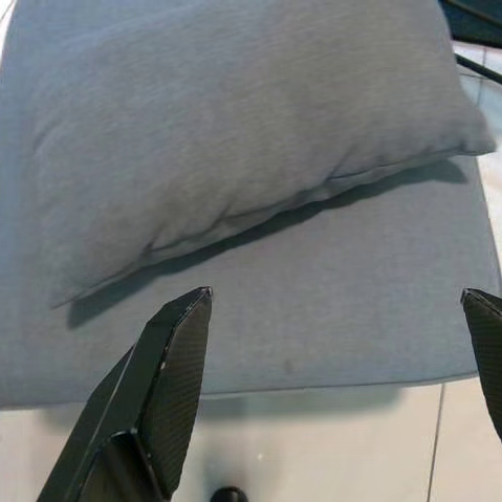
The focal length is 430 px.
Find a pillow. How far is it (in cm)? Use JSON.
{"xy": [193, 121], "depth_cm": 32.3}
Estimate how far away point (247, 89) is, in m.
0.329
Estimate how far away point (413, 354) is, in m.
0.384
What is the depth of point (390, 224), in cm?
41.4
